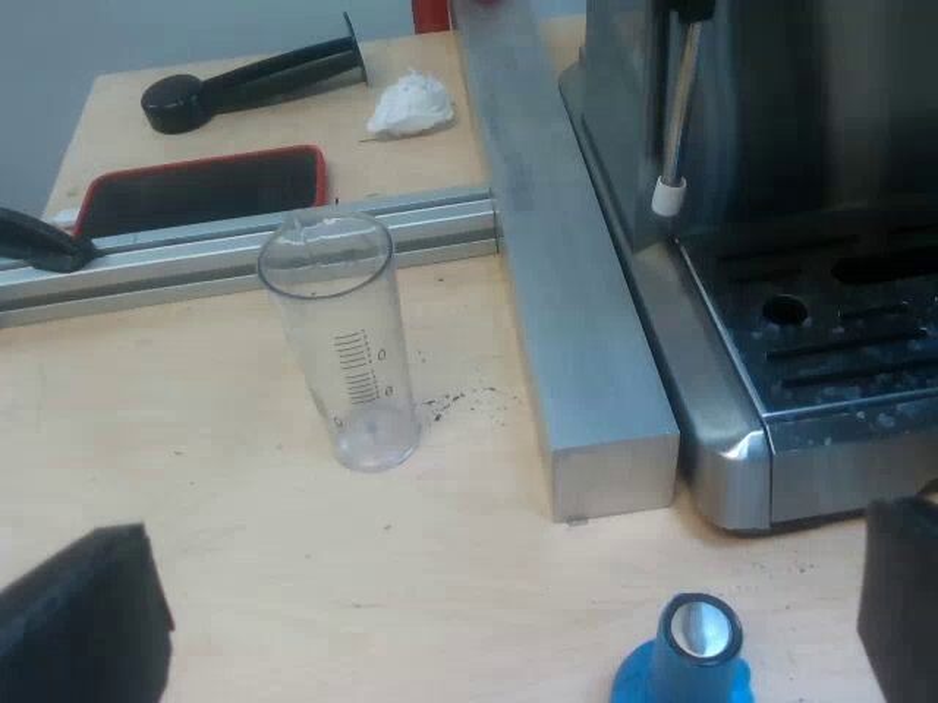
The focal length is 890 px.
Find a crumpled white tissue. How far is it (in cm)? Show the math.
Position in the image: (411, 106)
Opposite edges: (373, 109), (450, 97)
Size in the image = sqrt((450 - 373)^2 + (109 - 97)^2) = 78 px
Physical size: about 5.2 cm
Depth = focal length * physical size / size in the image = 890 * 5.2 / 78 = 59.3 cm
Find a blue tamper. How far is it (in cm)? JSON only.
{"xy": [691, 659], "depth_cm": 27.3}
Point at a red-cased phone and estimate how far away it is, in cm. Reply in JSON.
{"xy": [198, 191], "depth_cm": 54.6}
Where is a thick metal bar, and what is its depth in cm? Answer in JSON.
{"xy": [563, 293], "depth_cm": 40.5}
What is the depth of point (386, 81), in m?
0.651
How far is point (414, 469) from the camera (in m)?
0.406
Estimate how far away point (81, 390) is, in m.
0.457
